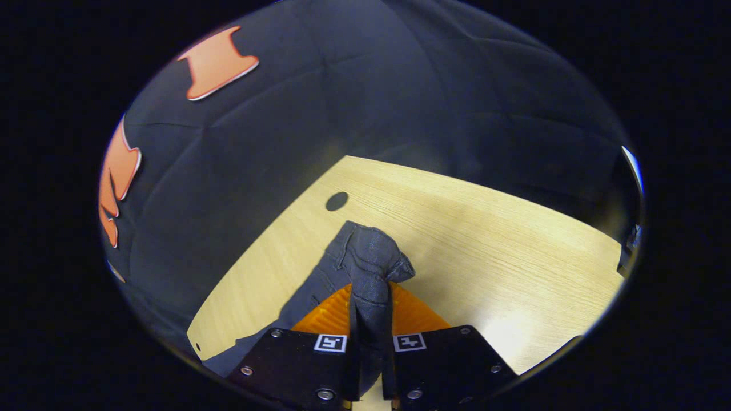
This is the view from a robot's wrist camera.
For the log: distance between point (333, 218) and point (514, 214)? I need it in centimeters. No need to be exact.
~31 cm
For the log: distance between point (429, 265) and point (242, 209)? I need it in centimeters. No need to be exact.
~41 cm
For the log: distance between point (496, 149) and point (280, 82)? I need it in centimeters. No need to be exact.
~83 cm
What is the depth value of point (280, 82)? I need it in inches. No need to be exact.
Roughly 11 in.
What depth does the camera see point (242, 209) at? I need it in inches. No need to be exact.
That's 14 in.
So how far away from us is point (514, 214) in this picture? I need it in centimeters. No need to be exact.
20 cm from the camera.
